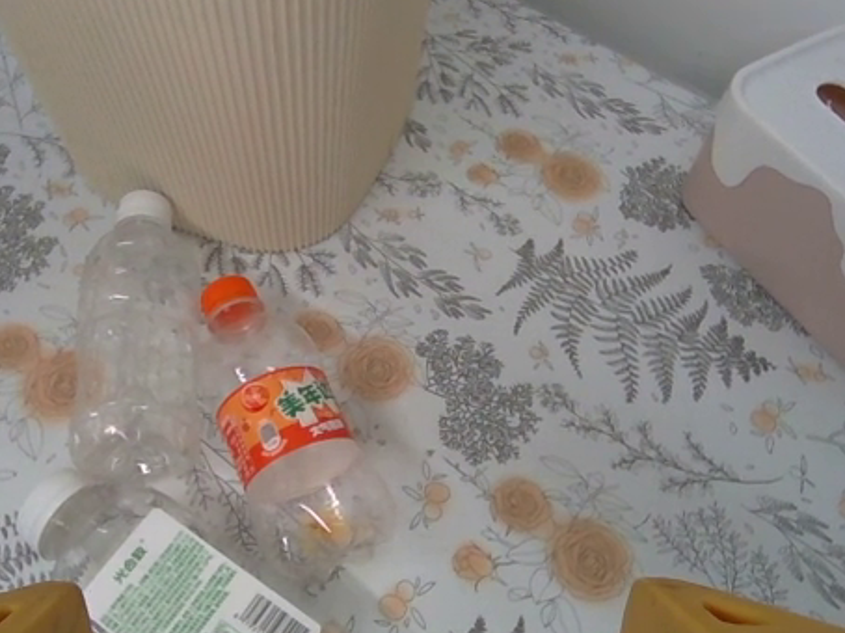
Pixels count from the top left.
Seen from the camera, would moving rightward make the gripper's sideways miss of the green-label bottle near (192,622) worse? Yes.
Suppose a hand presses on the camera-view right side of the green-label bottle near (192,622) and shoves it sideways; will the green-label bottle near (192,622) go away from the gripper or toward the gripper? Away from the gripper.
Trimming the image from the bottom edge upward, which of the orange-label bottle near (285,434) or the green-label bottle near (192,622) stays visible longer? The orange-label bottle.
